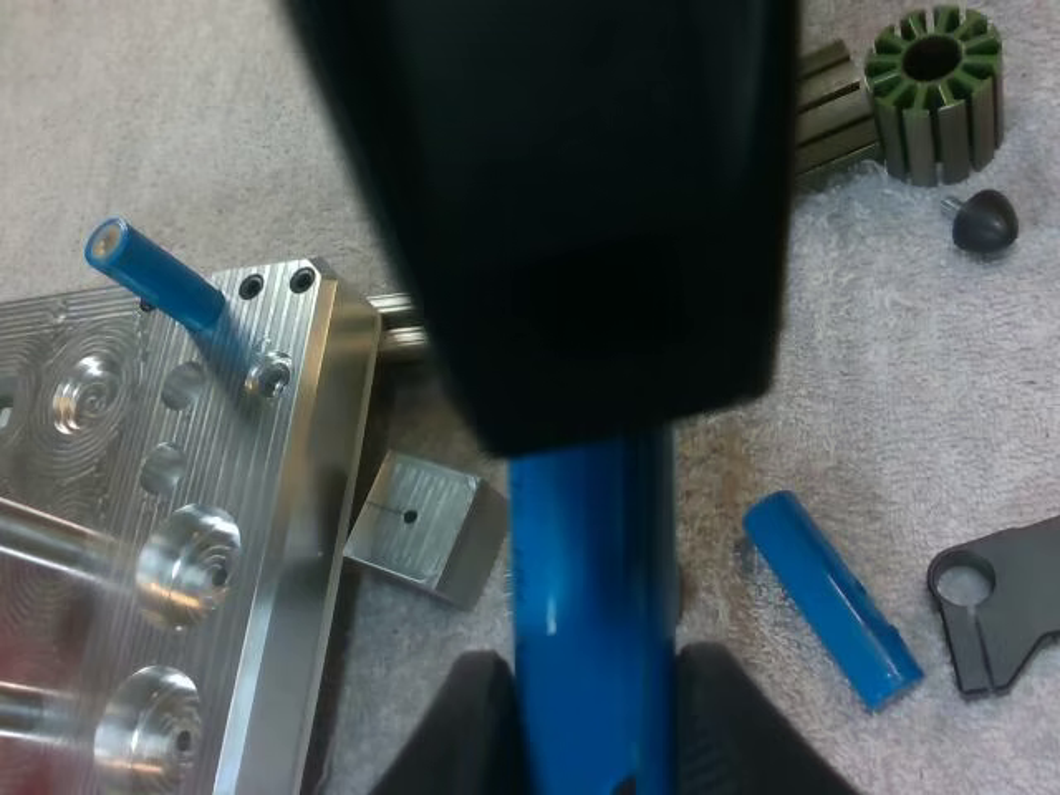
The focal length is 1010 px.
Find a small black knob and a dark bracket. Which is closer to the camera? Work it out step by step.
Small black knob: pixel (984, 222), depth ≈ 30.9 cm
Dark bracket: pixel (996, 633), depth ≈ 26.5 cm
Compare the depths: 26.5 < 30.9
Closer to the camera: dark bracket
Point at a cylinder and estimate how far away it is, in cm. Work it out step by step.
Pixel: (120, 252)
Endpoints: (140, 295), (170, 255)
Size in pixels = √((170 - 140)² + (295 - 255)²) = 50 px
True size ≈ 1.7 cm
Depth = focal length × true size / size in pixels = 1010 × 1.7 / 50 = 34.3 cm
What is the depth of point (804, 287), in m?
0.340
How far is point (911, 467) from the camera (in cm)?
30.3
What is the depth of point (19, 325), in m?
0.404
